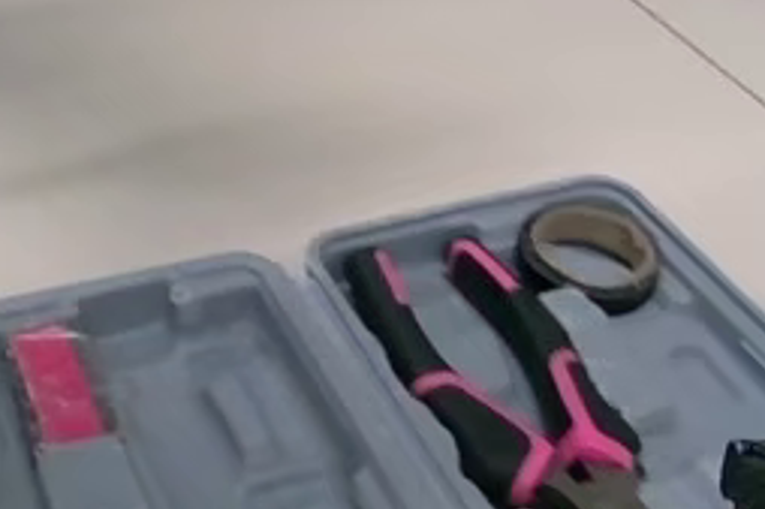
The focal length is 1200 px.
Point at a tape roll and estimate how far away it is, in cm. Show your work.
Pixel: (573, 224)
Opposite edges: (525, 223), (658, 281)
Size in pixels = √((658 - 525)² + (281 - 223)²) = 145 px
Physical size ≈ 4.4 cm
Depth = focal length × physical size / size in pixels = 1200 × 4.4 / 145 = 36.4 cm
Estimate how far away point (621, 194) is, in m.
0.388
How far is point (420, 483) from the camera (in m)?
0.298
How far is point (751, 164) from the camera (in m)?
0.428
